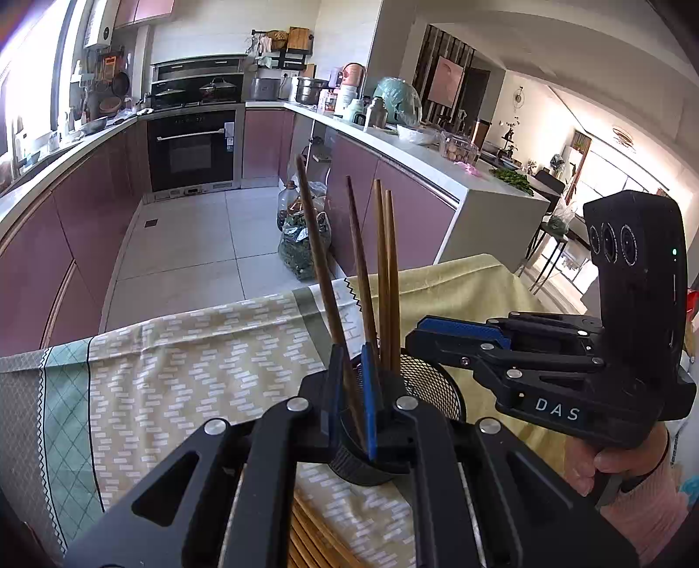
Prompt: Please tell me whether point (372, 183) or point (198, 140) is farther from the camera.
Response: Point (198, 140).

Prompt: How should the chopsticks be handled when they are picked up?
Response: Grip gently near the middle.

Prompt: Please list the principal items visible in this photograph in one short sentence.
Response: The view contains chopsticks, a black mesh holder, a patterned cloth, a hand-held gripper, an oven, pots and kitchen cabinets.

Prompt: Judging by depth only, is point (279, 162) nearer to the viewer than the patterned cloth at (184, 363)? Answer yes or no.
Response: No.

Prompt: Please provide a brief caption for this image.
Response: Grippers at a table beside a kitchen

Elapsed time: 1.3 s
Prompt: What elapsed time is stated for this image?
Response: The stated elapsed time is 1.3 s.

